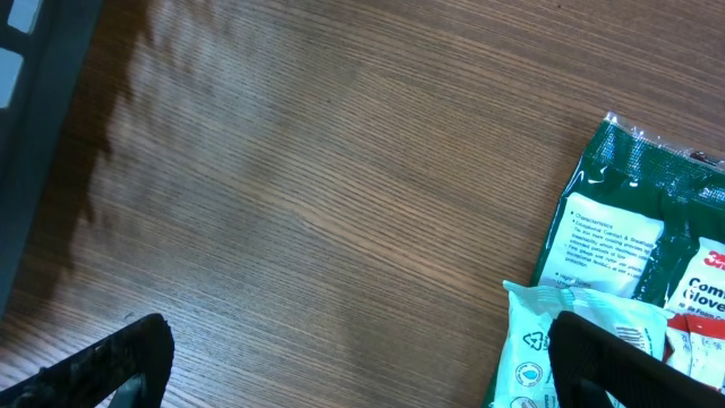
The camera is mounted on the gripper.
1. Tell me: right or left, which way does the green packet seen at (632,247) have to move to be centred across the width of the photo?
left
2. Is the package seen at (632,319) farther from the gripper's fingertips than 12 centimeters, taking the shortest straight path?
yep
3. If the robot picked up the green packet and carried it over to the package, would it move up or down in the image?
down
